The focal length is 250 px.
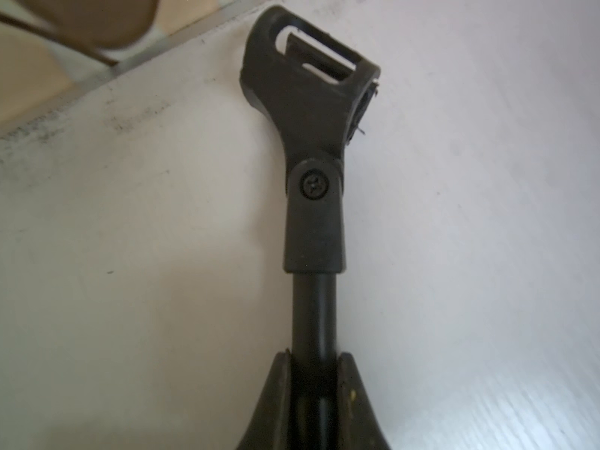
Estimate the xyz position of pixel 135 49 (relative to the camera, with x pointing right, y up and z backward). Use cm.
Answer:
(-8.5, 8.6, -13.6)

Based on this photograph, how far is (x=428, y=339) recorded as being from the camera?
0.10 metres

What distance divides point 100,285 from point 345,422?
0.365 ft

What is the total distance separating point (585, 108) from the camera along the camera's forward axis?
0.11 meters

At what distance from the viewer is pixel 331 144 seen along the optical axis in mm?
89

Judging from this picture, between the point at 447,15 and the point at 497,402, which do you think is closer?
the point at 497,402

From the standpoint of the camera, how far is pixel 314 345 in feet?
0.25

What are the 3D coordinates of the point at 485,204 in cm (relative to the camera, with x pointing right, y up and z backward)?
(8.2, 0.9, -10.6)

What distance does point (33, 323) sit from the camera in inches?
4.37

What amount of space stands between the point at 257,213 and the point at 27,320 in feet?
0.34

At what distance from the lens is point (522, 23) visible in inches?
4.73

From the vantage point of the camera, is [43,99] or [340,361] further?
[43,99]

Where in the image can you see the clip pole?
(314, 307)

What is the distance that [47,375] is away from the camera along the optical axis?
0.351ft

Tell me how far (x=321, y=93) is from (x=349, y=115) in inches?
0.52

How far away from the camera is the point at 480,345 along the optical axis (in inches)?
3.81

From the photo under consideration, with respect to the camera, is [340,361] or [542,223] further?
[542,223]

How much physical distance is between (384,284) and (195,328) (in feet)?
0.26
